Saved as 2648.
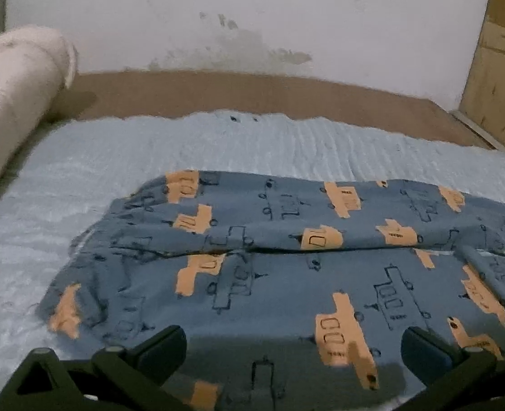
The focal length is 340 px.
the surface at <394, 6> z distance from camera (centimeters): 110
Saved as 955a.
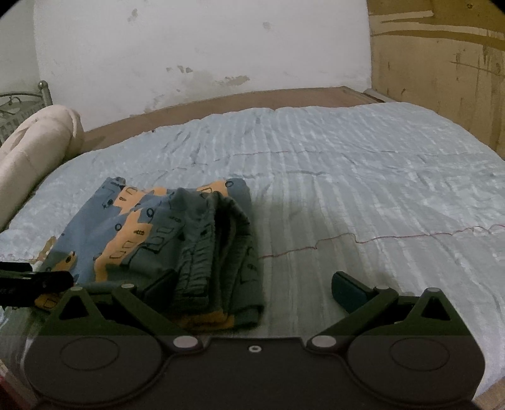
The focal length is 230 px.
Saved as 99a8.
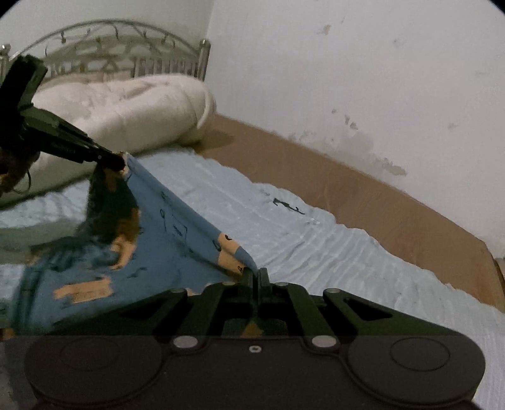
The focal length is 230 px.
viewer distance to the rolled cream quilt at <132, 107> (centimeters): 53
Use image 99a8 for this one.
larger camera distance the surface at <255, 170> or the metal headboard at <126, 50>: metal headboard at <126, 50>
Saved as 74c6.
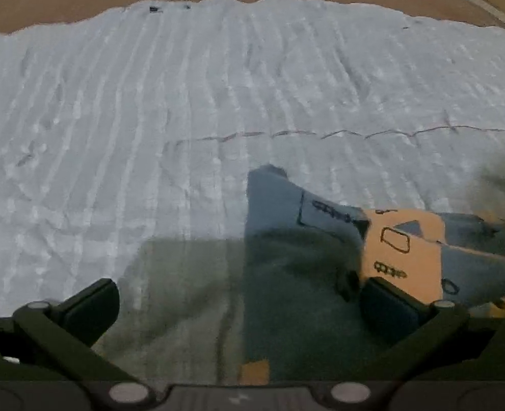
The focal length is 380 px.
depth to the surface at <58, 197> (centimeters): 20
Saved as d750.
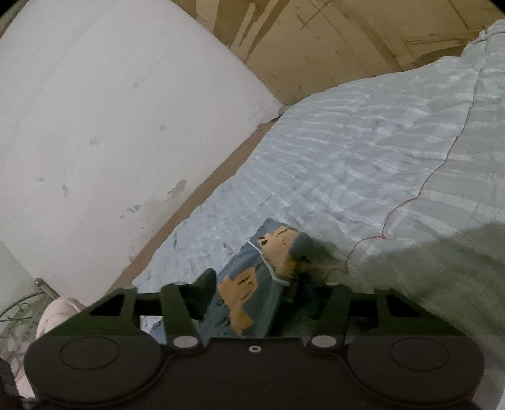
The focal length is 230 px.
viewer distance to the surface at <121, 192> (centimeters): 125
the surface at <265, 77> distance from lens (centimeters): 110
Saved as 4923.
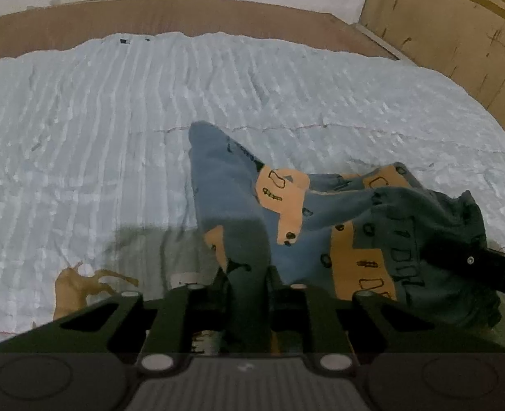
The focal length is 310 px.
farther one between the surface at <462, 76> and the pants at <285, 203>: surface at <462, 76>
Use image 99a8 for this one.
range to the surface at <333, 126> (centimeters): 109
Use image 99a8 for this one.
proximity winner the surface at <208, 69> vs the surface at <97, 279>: surface at <97, 279>
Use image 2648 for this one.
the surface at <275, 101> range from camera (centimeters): 94
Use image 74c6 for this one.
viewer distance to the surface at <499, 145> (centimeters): 25
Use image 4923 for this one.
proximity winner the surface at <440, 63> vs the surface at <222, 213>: surface at <222, 213>
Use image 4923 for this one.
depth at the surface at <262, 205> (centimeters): 20
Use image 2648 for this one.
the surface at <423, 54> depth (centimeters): 119
